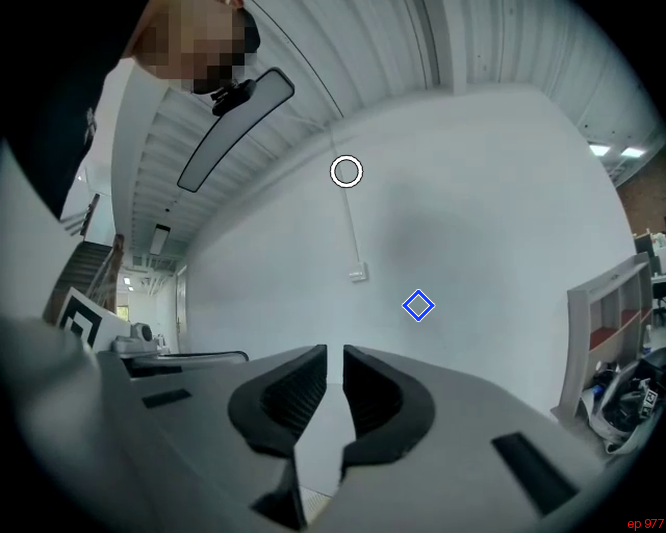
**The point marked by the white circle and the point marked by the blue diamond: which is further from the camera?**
the point marked by the white circle

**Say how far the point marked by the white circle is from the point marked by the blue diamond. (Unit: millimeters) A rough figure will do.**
approximately 957 mm

